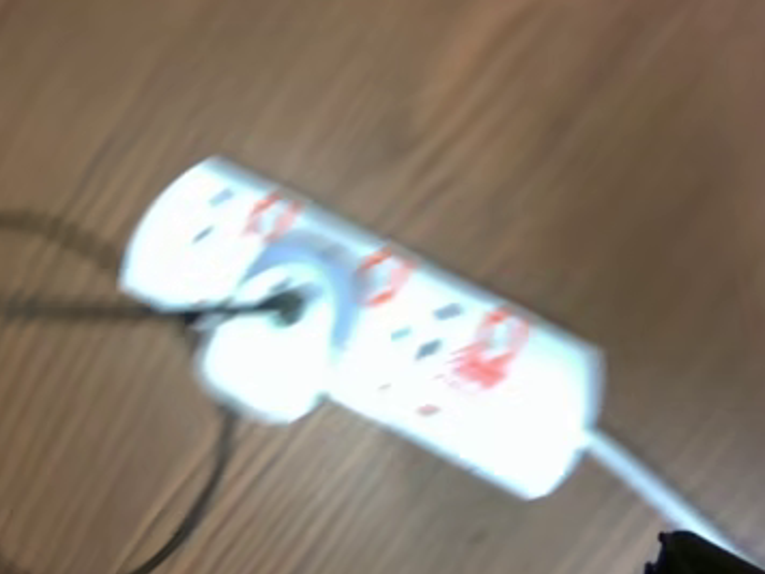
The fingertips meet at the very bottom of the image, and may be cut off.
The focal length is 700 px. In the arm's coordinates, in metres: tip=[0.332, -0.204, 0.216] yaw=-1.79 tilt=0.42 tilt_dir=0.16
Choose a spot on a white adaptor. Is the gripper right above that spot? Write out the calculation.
White adaptor: pixel (405, 345)
Where the gripper would land: (394, 374)
Gap right in the picture ≈ 0.004 m
Gap up in the picture ≈ 0.012 m
Picture right, in the arm's axes = (cos(yaw), sin(yaw)) = (cos(-1.79), sin(-1.79)) = (-0.217, -0.976)
Picture up, in the arm's axes = (-sin(yaw), cos(yaw)) = (0.976, -0.217)
Move = gap right × picture right + gap up × picture up = 0.004 × (-0.217, -0.976) + 0.012 × (0.976, -0.217) = (0.011, -0.007) m
New position = tip + move = (0.332, -0.204) + (0.011, -0.007) = (0.343, -0.211) m
Distance to move = √(0.011² + (-0.007)²) = 0.013 m
Lined up (within 0.02 m)? 0.013 < 0.02, so yes
